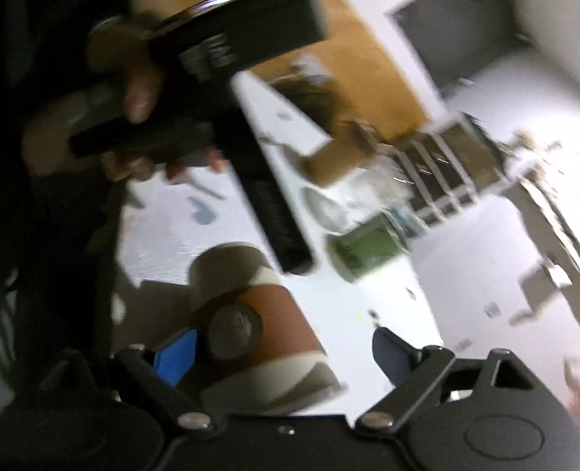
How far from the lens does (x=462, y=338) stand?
1061 millimetres

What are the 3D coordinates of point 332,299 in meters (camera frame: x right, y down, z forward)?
(0.052, 0.078, 0.374)

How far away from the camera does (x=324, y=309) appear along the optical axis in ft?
1.142

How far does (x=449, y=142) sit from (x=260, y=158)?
4.198 ft

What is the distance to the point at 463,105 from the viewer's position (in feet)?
4.389

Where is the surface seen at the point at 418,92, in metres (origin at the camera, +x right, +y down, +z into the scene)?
(0.622, -0.707, 1.313)

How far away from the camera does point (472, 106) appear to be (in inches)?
51.20

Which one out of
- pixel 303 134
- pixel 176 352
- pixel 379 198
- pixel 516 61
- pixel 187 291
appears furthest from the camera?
pixel 516 61

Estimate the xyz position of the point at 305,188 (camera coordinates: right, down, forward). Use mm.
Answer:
(24, -75, 486)

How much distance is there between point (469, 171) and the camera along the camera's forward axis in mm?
1075

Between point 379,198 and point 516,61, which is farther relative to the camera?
point 516,61

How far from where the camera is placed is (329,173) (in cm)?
48.3

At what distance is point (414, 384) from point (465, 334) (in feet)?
4.102

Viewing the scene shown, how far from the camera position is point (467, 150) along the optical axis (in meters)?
1.106

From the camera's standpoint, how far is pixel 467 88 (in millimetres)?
1343

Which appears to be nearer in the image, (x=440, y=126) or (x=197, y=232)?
(x=197, y=232)

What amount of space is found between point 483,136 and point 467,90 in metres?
0.477

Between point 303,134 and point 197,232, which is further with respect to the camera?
point 303,134

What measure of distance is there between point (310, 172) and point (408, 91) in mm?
1118

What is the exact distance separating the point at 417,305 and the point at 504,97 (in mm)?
1295

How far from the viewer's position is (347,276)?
1.427 feet

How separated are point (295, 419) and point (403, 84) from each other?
1.510 meters

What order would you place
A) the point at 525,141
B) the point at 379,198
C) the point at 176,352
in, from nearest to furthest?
the point at 176,352, the point at 379,198, the point at 525,141
